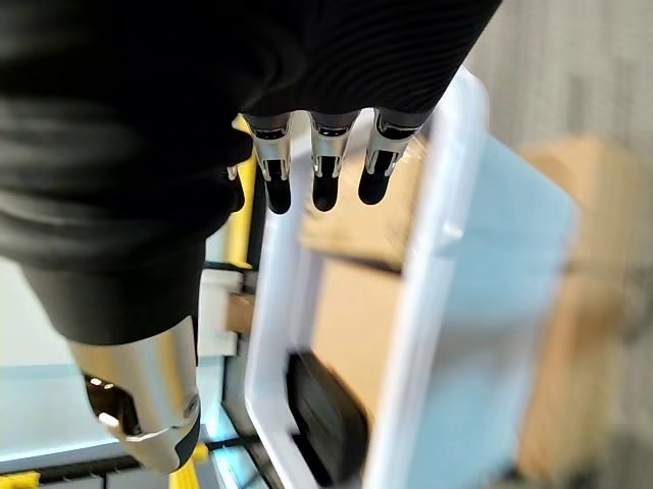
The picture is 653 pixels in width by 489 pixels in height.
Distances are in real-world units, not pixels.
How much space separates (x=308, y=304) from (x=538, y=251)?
1.106 ft

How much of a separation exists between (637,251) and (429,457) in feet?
1.499

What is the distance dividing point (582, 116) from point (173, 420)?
2.400ft

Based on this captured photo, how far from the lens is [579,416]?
441mm

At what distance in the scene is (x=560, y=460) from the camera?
1.376ft

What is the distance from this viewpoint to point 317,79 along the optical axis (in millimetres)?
74

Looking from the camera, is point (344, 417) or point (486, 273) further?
point (344, 417)

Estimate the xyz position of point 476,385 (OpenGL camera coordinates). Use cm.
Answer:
(17.9, -13.5, -34.5)

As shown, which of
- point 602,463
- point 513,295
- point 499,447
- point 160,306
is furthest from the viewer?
point 602,463

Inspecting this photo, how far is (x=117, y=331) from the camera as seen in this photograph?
6.3 cm

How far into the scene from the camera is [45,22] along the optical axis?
0.121 ft

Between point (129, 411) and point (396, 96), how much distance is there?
104 millimetres

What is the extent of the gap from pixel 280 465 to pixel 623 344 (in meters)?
0.546

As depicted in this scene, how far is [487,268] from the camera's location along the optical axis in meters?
0.305

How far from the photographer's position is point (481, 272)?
300 millimetres

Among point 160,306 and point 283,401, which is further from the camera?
point 283,401

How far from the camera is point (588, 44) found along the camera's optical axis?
53.2 cm

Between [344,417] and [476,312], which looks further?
[344,417]

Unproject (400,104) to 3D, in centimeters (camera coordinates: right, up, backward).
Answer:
(2.6, 4.4, -9.2)

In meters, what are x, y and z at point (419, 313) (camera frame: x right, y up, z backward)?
(0.091, -0.044, -0.266)

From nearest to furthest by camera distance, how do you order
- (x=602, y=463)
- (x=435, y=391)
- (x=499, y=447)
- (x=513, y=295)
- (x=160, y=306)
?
(x=160, y=306), (x=435, y=391), (x=513, y=295), (x=499, y=447), (x=602, y=463)

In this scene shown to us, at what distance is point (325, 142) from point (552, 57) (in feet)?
2.273

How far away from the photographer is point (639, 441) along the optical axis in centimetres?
45.8
